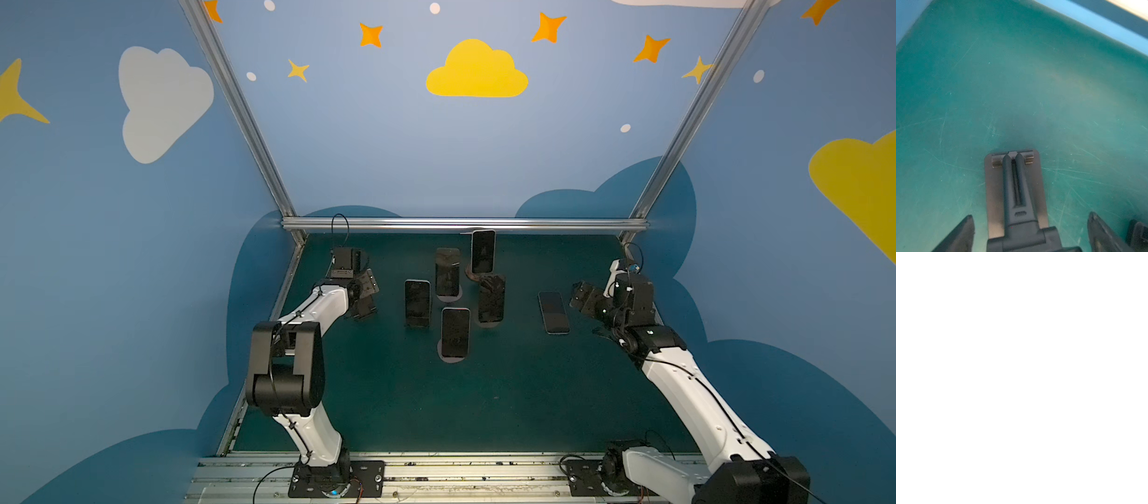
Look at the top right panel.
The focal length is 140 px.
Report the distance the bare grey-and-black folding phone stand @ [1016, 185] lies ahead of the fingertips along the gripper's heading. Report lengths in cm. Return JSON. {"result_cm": 4.6}
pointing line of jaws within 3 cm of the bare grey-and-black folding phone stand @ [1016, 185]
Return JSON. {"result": true}
